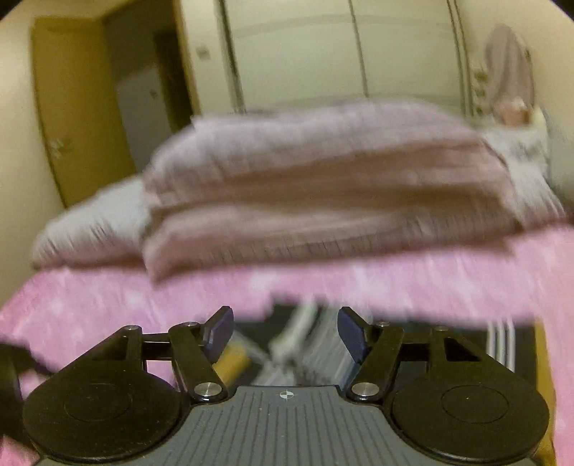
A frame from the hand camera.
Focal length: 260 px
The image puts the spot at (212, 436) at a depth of 3.9 centimeters.
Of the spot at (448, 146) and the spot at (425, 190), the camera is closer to the spot at (448, 146).
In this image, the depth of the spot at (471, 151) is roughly 30.6 centimeters.
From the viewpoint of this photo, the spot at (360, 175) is 36.8 centimeters away.
